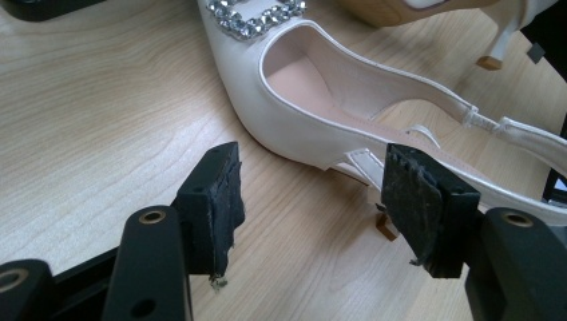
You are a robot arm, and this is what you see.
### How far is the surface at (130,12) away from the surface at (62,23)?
3.8 cm

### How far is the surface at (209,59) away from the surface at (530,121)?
37.1 cm

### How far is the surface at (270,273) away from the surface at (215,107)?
10.6 cm

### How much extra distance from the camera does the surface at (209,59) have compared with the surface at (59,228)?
6.3 cm

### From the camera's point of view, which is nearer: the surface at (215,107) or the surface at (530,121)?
The surface at (215,107)

